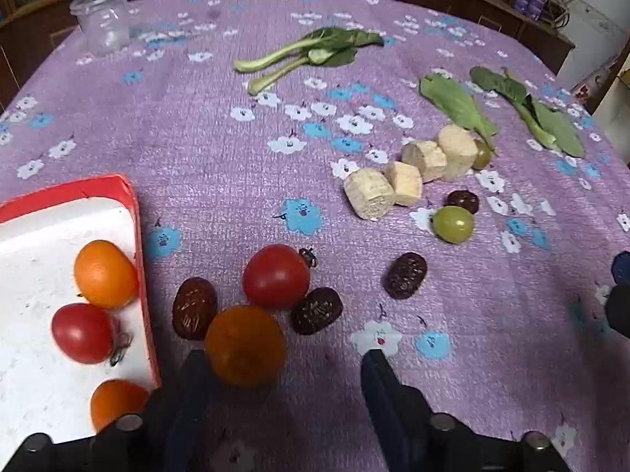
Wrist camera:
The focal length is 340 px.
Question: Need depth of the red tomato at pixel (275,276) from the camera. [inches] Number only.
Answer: 6.1

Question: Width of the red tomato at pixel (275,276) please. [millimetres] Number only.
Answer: 33

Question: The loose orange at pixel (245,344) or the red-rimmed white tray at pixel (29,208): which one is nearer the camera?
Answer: loose orange

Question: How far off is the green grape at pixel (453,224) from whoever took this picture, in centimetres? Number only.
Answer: 18.9

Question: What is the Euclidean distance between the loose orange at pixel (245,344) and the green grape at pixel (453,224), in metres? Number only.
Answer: 0.144

